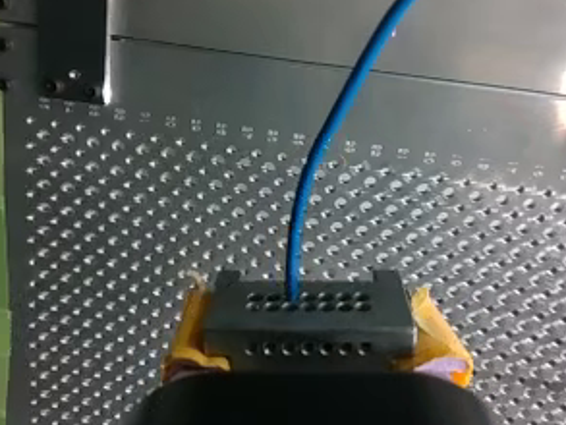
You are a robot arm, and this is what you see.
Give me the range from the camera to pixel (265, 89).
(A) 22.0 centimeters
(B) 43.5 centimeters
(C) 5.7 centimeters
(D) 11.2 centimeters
(B)
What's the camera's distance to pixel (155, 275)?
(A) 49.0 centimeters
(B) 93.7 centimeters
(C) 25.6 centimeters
(A)
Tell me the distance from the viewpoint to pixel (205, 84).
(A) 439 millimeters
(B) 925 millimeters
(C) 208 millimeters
(A)
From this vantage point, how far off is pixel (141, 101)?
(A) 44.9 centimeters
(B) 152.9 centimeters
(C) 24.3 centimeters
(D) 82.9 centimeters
(A)
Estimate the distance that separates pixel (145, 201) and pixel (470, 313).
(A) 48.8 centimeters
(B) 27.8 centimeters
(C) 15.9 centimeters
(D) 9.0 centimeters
(B)
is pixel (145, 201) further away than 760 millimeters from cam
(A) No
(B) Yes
(A)
